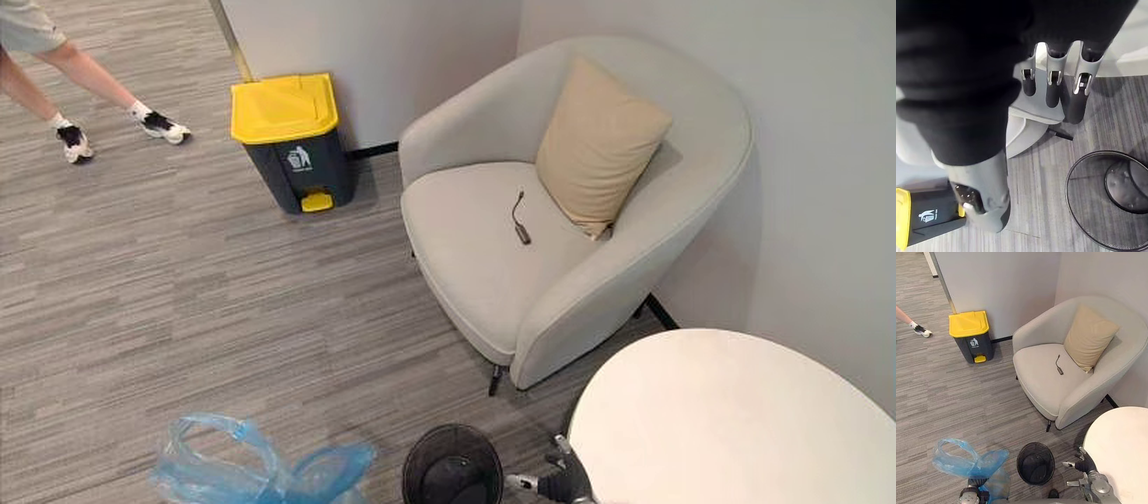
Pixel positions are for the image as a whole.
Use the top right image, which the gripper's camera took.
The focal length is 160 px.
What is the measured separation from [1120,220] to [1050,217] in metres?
0.306

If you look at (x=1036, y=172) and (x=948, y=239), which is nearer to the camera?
(x=1036, y=172)

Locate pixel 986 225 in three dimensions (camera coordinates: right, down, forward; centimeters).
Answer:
(-1.9, 5.4, 8.4)

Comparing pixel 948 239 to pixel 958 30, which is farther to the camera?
pixel 948 239

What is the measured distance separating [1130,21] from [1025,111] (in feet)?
1.300

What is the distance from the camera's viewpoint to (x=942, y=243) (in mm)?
1416

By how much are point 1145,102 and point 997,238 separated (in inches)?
41.05

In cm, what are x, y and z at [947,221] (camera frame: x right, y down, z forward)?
(-55.6, 71.1, 117.4)

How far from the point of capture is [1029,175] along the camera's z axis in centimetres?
88.0

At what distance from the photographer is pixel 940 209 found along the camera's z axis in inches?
45.81

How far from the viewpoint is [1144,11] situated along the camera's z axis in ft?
0.347

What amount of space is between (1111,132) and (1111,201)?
26.8 cm

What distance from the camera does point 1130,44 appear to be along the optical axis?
11.4 centimetres

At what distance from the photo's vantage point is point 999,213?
8.0cm

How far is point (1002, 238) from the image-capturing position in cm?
91.5

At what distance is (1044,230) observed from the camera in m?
0.743

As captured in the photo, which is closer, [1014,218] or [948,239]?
[1014,218]

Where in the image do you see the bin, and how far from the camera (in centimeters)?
(1075, 178), 69.5 centimeters
